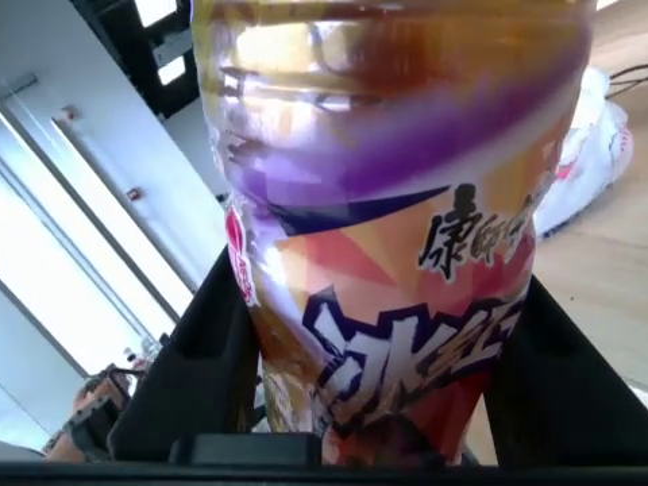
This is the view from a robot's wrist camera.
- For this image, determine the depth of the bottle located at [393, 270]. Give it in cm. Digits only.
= 6.8
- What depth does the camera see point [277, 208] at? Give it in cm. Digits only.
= 6.7
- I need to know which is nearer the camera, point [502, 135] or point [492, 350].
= point [502, 135]
